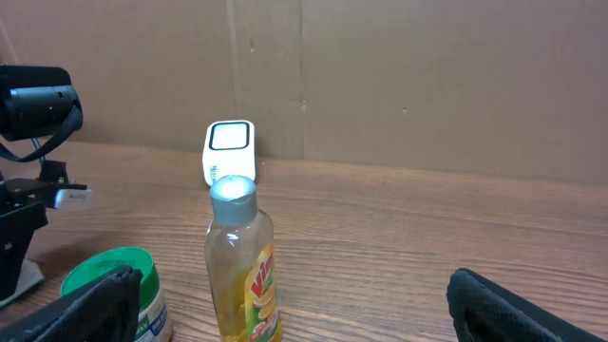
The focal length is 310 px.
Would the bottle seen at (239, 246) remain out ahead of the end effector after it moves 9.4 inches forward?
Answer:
no
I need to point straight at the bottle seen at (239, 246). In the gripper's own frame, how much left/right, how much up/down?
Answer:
Move the gripper 4.3 centimeters to the left and 6.4 centimeters down.
